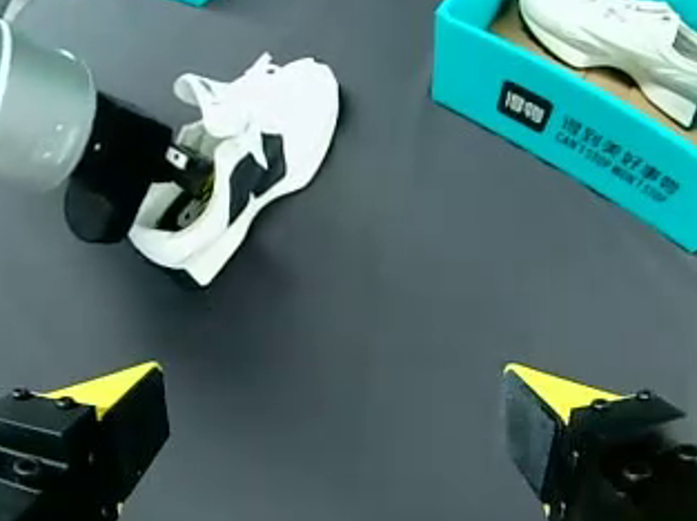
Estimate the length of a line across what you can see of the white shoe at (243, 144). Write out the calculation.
Real size ~ 25.7 cm
Edge pixels: (200, 284), (270, 58)
Size in the image = sqrt((270 - 200)**2 + (284 - 58)**2) = 237 px
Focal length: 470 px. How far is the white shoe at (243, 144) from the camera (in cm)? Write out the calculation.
Distance = focal length * real size / size in the image = 470 * 25.7 / 237 = 51.0 cm
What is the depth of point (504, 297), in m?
0.437
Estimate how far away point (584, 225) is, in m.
0.452
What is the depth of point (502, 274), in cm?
44.6
